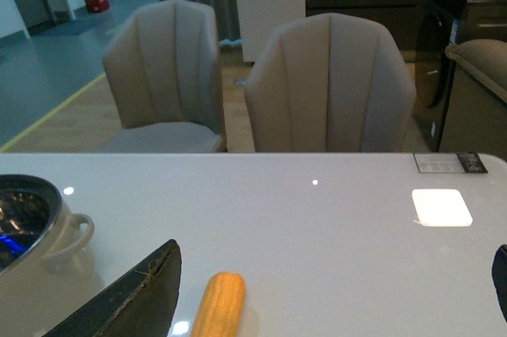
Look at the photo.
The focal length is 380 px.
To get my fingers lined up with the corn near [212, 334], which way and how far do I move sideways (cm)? left: 10.8 cm
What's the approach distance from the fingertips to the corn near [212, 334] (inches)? about 7.2 in
